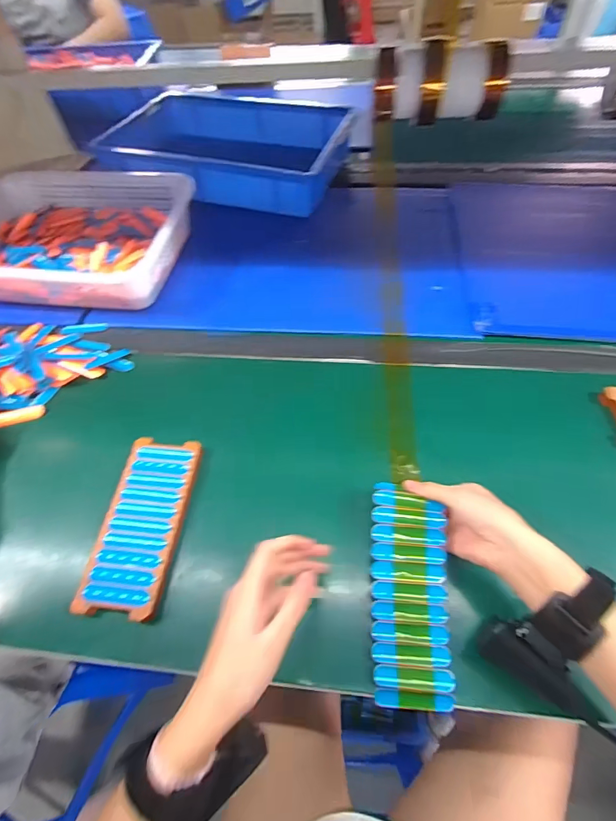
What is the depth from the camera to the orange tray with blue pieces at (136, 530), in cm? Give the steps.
Opposite edges: (197, 441), (131, 621)
Physical span across the view ≈ 19.4 cm
Span in pixels = √((197 - 131)² + (621 - 441)²) = 192 px
Focal length ≈ 390 px
Distance from the camera = focal length × physical span / span in pixels = 390 × 19.4 / 192 = 39.4 cm
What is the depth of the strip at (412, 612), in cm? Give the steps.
Opposite edges: (398, 484), (409, 709)
Physical span across the view ≈ 19.6 cm
Span in pixels = √((409 - 398)² + (709 - 484)²) = 225 px
Distance from the camera = focal length × physical span / span in pixels = 390 × 19.6 / 225 = 34.0 cm
